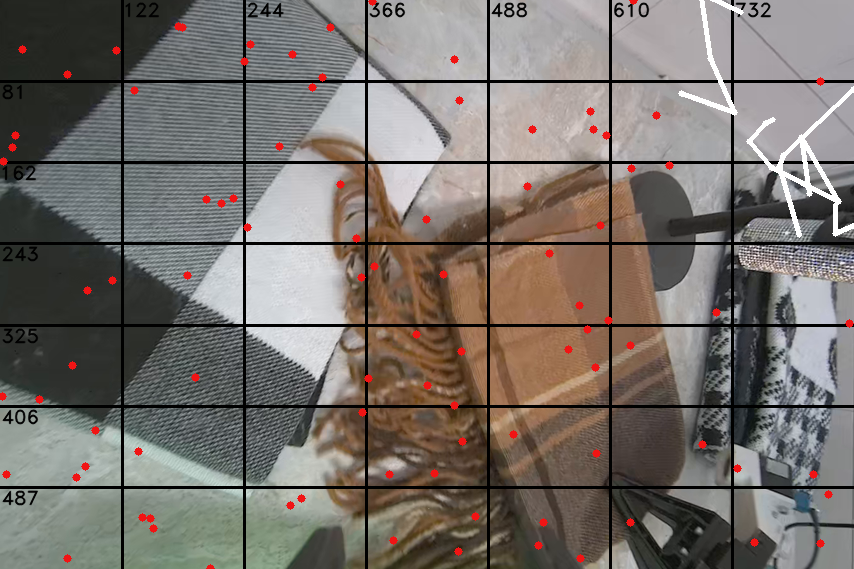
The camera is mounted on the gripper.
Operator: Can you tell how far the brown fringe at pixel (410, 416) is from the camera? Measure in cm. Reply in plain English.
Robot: The brown fringe at pixel (410, 416) is at a depth of 27 centimetres.
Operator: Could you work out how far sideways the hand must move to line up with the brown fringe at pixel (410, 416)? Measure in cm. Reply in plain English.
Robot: The left/right displacement of the brown fringe at pixel (410, 416) relative to the tool tip is 2 centimetres to the left.
